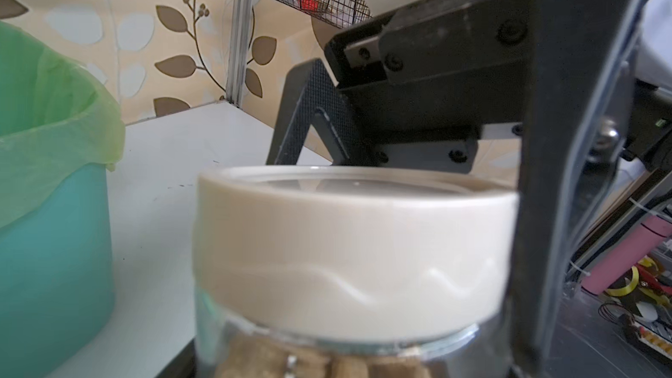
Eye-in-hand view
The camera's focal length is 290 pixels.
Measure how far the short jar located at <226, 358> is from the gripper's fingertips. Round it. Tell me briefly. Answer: Around 2 inches to the short jar located at <226, 358>.
